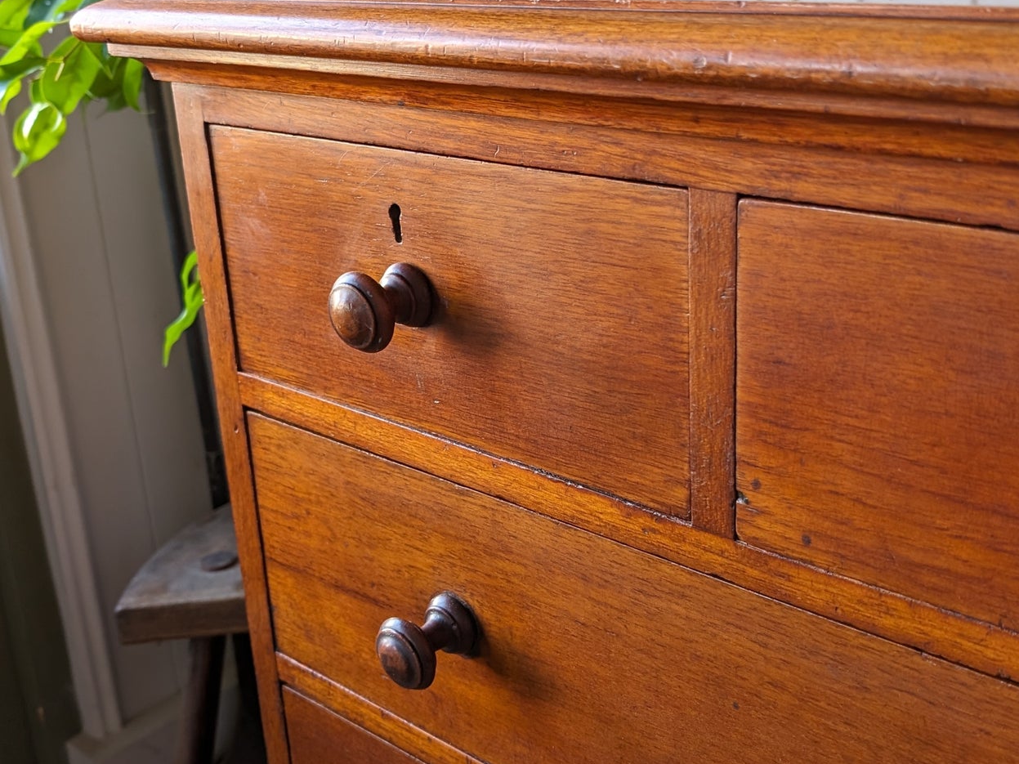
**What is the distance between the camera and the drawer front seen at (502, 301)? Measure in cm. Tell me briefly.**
Somewhere near 109 cm.

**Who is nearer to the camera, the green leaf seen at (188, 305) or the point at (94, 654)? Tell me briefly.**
Going with the green leaf seen at (188, 305).

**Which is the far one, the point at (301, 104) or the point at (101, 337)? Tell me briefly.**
The point at (101, 337) is the farther one.

